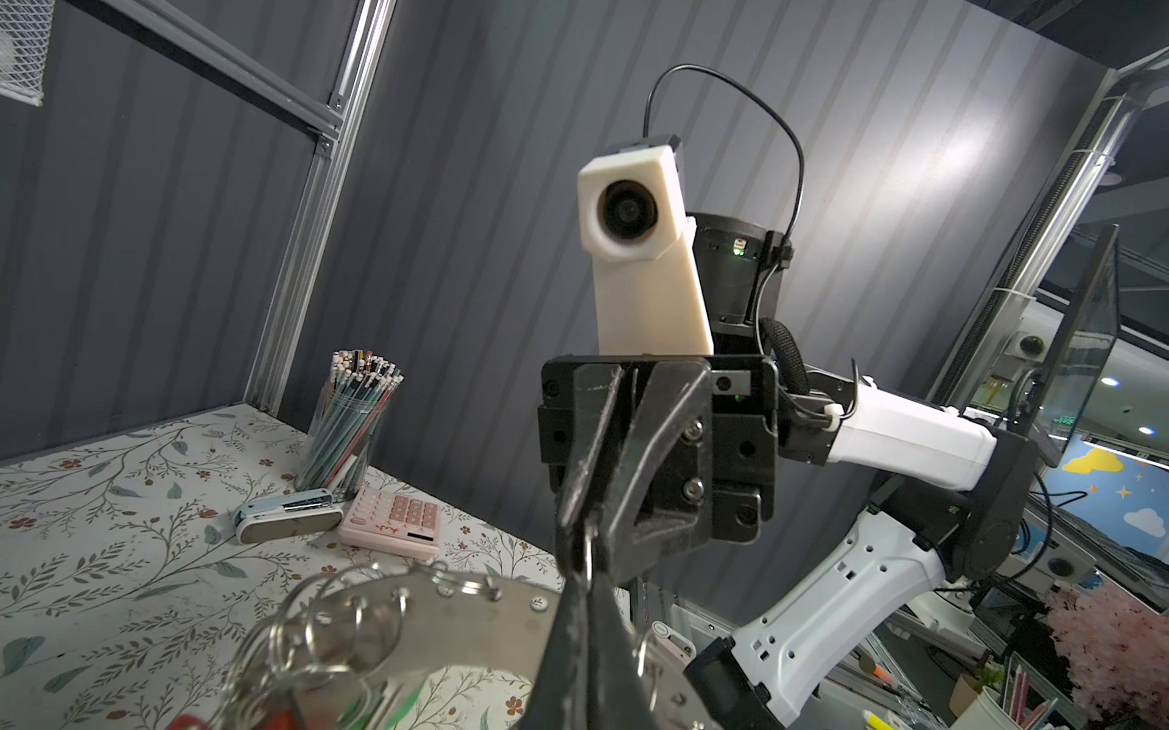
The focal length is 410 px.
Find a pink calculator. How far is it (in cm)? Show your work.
Position in the image: (391, 523)
Edge pixels: (346, 513), (438, 532)
Size in pixels = sqrt((438 - 346)**2 + (532 - 513)**2) = 94 px
Physical size ~ 11.7 cm
Depth = focal length * physical size / size in pixels = 410 * 11.7 / 94 = 51.0 cm
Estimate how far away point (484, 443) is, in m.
0.712
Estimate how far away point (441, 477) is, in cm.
72.8
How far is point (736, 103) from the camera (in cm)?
60.3
